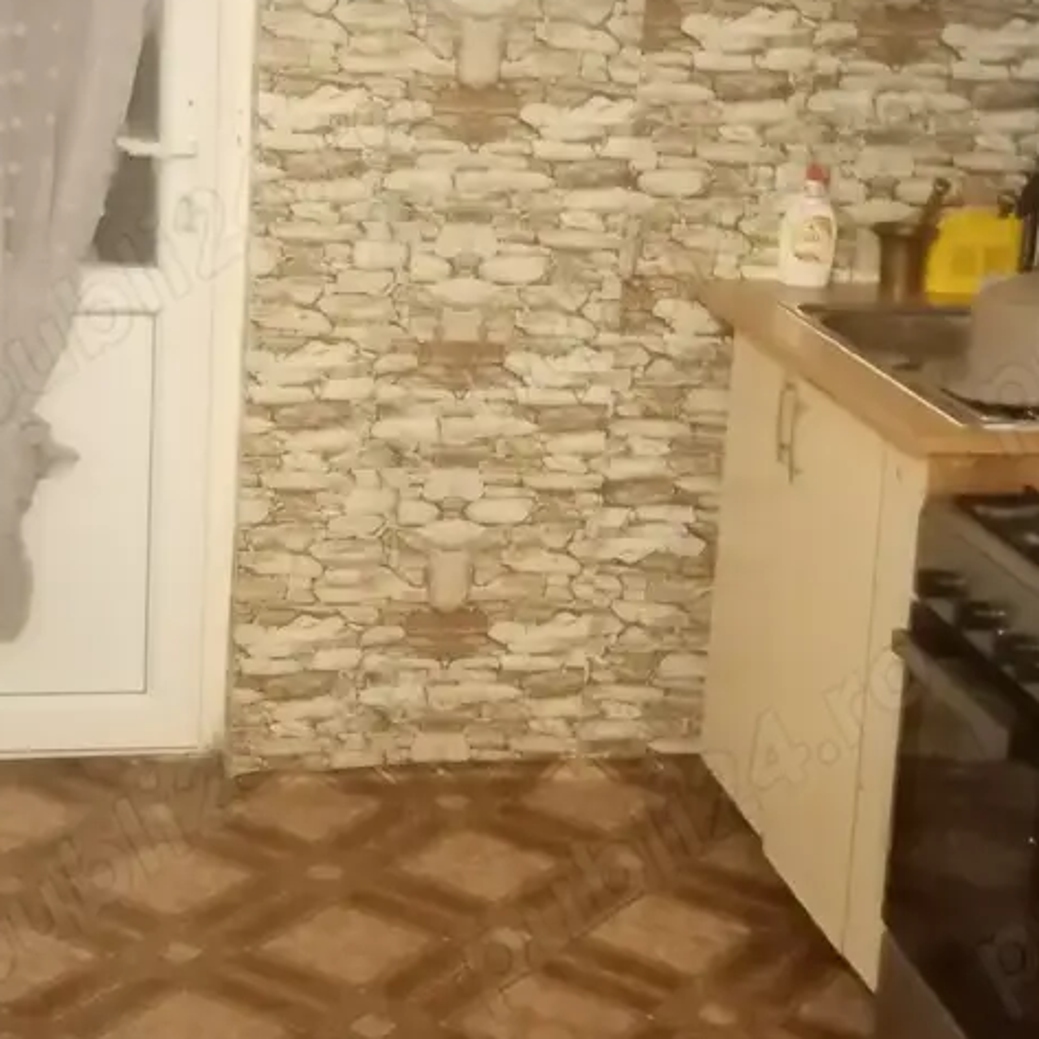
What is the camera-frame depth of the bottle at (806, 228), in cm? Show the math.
Opposite edges: (815, 165), (802, 289)
Actual size across the line of sight ~ 22.2 cm
Size in pixels = sqrt((815 - 802)**2 + (289 - 165)**2) = 125 px
Focal length ~ 2200 px
Distance = focal length * actual size / size in pixels = 2200 * 22.2 / 125 = 390.7 cm
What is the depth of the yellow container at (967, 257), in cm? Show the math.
Opposite edges: (924, 257), (1022, 257)
Actual size across the line of sight ~ 16.8 cm
Size in pixels = 1022 - 924 = 98 px
Distance = focal length * actual size / size in pixels = 2200 * 16.8 / 98 = 377.1 cm
